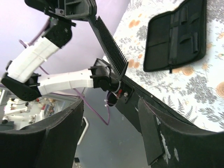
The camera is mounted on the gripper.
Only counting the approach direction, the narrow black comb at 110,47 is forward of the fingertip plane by 65 mm.
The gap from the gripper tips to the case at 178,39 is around 386 mm.
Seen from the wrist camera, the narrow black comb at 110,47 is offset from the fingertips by 1 mm left.
